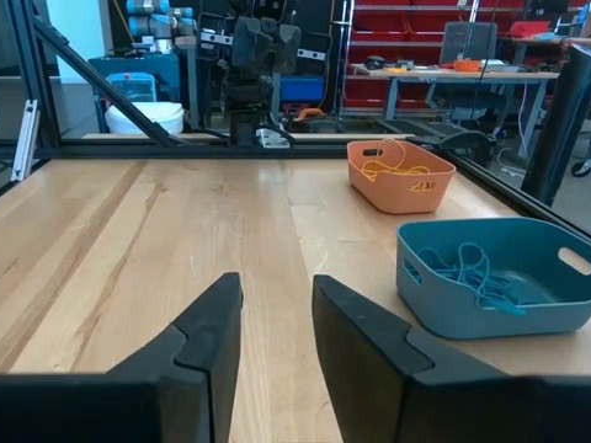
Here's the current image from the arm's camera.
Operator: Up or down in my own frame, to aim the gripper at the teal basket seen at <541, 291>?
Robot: down
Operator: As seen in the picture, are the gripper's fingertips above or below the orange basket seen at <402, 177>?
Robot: below
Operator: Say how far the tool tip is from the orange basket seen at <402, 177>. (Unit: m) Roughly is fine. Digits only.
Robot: 0.43
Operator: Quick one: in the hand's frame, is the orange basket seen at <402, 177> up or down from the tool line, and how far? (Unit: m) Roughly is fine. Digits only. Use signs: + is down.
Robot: 0.06
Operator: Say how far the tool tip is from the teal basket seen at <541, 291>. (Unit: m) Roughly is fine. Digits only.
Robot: 0.36
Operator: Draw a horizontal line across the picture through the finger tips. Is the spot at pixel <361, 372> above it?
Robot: no
